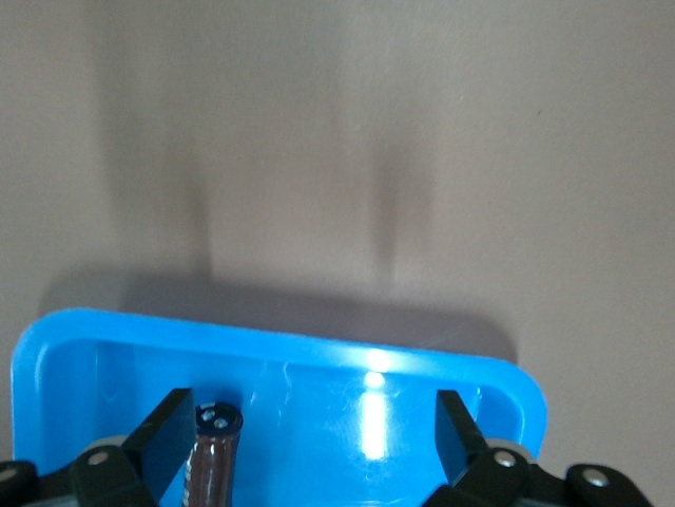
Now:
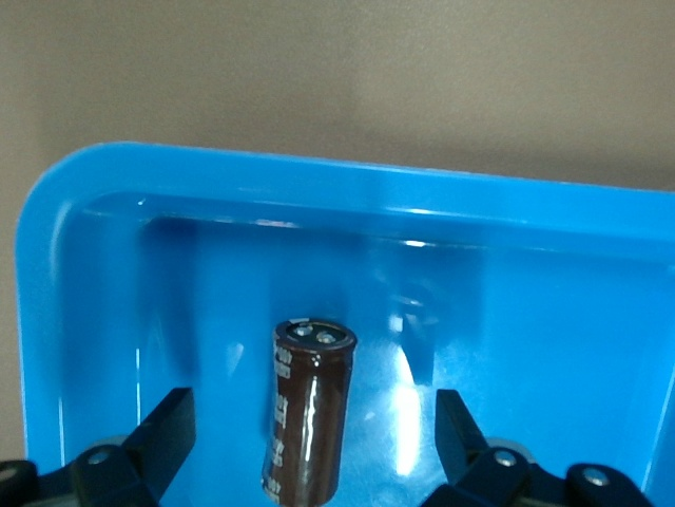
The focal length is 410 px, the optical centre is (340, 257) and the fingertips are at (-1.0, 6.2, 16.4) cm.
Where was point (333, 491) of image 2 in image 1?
out of view
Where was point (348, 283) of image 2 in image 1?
[242, 379]
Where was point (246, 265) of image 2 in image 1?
[171, 367]
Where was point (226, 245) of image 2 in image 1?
[156, 355]
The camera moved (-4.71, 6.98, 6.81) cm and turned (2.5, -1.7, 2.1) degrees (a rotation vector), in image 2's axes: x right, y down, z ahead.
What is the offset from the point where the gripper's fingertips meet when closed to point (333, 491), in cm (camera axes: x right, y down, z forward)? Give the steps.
Same point in image 1: out of view, so can't triangulate
Depth by eye ≈ 15.0 cm
Right of the camera = (x − centre x) × depth ÷ focal length = (333 − 340) × 15.0 ÷ 410 = -0.3 cm
Down from the camera = (y − centre y) × depth ÷ focal length = (491 − 257) × 15.0 ÷ 410 = 8.6 cm
Offset = (right, down, depth) − fingertips = (-0.3, 8.6, 15.0) − (-1.0, 6.2, 16.4) = (0.7, 2.4, -1.4) cm
Between the fingers? no
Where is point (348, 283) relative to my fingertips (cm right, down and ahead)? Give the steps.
Same point in image 1: (242, 379)
Lens distortion: small
With the camera's turn undone = (242, 379) rotated by (-2.5, 1.7, -2.1) degrees = (258, 401)
Disparity in y = 401 − 283 = 118 px
Pixels from centre = 401 − 257 = 144 px
Depth = (focal length × move down − pixels from centre × move ahead) ÷ disparity = (410 × 6.98 − 144 × 6.81) ÷ 118 = (2861.8 − 980.64) ÷ 118 = 1881.16 ÷ 118 = 15.9 cm
Right of the camera = (x − centre x) × depth ÷ focal length = (348 − 340) × 15.9 ÷ 410 = 0.3 cm
Down from the camera = (y − centre y) × depth ÷ focal length = (283 − 257) × 15.9 ÷ 410 = 1.0 cm
Offset = (right, down, depth) − fingertips = (0.3, 1.0, 15.9) − (-1.0, 6.2, 16.4) = (1.3, -5.2, -0.5) cm
Between the fingers? no
